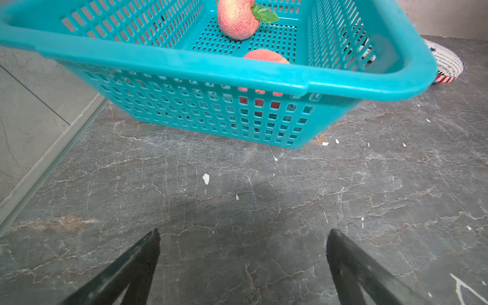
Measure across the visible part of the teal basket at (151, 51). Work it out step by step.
Real span: about 22.0 cm
Opposite edges: (75, 74), (435, 74)
Span in the image = 435 - 75 = 360 px
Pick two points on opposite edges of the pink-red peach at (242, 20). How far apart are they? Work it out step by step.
Real span: about 6.2 cm
Opposite edges: (217, 20), (257, 20)
Span in the image = 257 - 217 = 40 px
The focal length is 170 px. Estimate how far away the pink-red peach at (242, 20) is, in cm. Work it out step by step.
Depth = focal length * real span / span in the image = 170 * 6.2 / 40 = 26.4 cm
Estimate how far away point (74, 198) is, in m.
0.15
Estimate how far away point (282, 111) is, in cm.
11.8
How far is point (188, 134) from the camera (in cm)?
19.0
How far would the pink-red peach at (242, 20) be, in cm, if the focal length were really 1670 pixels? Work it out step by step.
Depth = focal length * real span / span in the image = 1670 * 6.2 / 40 = 258.9 cm
